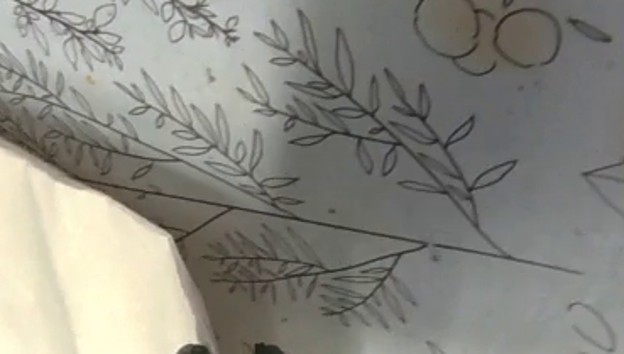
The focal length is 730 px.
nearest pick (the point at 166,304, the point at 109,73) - the point at 109,73
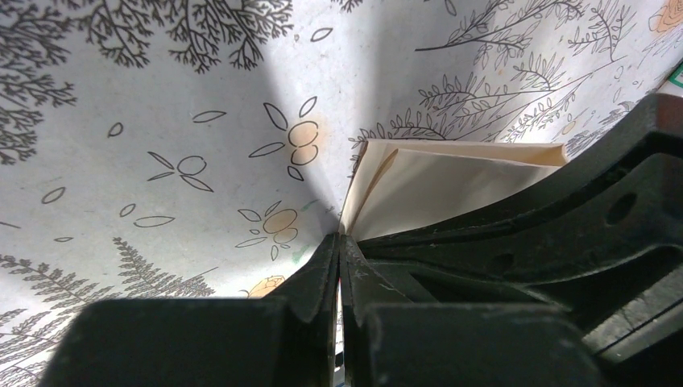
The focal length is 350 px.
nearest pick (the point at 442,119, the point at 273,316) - the point at 273,316
